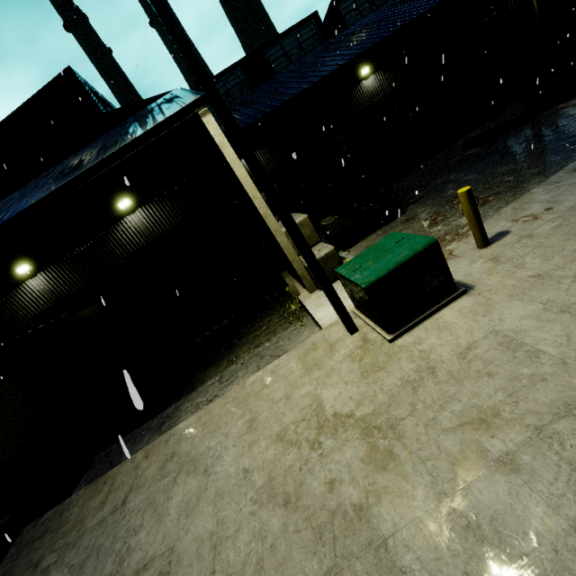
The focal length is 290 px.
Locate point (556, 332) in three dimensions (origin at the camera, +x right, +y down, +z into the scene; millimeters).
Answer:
(3075, 510, 3297)

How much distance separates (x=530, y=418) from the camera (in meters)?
2.74

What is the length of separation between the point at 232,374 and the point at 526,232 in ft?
23.8

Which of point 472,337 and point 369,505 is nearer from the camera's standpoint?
point 369,505

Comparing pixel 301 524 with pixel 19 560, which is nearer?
pixel 301 524

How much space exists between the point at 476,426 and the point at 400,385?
101 cm

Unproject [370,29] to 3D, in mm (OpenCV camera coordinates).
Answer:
(4229, -13287, 14789)

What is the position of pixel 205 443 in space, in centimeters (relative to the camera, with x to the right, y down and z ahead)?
(-145, 273, 507)

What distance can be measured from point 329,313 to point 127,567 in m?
5.44

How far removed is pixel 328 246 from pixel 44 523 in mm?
8756

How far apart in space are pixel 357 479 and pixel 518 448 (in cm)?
156

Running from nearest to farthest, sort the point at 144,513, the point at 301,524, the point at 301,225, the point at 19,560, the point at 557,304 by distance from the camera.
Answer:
the point at 301,524
the point at 557,304
the point at 144,513
the point at 19,560
the point at 301,225

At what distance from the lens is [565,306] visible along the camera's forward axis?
3508 mm

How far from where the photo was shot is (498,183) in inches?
306

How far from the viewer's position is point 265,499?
139 inches

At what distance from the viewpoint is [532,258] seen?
449cm

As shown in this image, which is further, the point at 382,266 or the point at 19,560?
the point at 19,560

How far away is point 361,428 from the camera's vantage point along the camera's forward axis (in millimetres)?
3629

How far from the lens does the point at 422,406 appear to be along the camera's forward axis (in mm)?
3436

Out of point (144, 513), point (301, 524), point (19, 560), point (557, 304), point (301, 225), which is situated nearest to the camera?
point (301, 524)

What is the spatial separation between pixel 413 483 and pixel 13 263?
52.7 ft

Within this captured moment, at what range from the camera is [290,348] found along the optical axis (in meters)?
7.34

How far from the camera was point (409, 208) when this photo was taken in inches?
390
